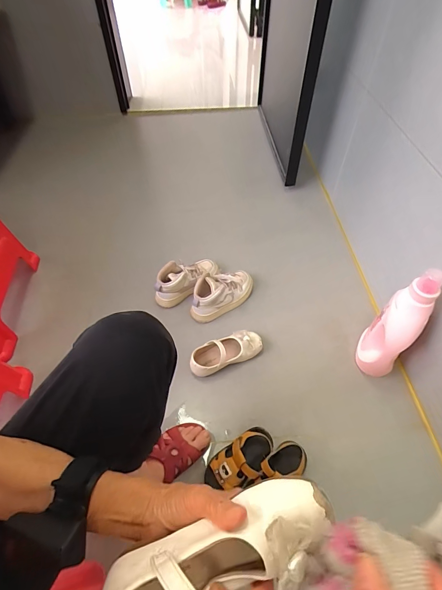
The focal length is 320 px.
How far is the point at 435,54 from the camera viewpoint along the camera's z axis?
2.392ft

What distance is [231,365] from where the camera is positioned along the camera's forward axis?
794 mm

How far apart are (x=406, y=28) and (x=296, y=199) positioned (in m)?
0.62

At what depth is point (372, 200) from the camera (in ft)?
3.39

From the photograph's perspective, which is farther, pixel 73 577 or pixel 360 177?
pixel 360 177

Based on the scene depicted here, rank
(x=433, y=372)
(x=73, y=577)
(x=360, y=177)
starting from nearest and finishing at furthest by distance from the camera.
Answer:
(x=73, y=577) < (x=433, y=372) < (x=360, y=177)

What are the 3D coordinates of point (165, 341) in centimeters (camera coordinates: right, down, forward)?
(-6.6, 5.6, 38.7)

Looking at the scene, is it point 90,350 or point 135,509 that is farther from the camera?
point 90,350

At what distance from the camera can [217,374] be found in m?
0.78

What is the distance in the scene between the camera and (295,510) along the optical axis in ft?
0.77

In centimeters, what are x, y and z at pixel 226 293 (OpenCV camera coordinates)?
(1.5, -0.4, 86.0)

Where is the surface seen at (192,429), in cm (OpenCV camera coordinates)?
(-6.1, 28.7, 69.1)

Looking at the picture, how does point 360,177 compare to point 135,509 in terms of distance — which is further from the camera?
point 360,177

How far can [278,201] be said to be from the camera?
1323 mm

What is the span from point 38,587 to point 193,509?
0.29 m

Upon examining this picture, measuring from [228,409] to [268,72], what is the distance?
144.0 centimetres

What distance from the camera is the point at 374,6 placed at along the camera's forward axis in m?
0.85

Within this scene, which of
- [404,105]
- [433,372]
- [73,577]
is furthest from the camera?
[404,105]

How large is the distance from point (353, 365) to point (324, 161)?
30.06 inches

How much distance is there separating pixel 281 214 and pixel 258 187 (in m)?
0.48

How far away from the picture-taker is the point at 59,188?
4.965 feet

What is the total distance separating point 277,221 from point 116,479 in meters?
1.20

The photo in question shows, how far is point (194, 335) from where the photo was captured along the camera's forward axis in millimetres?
846
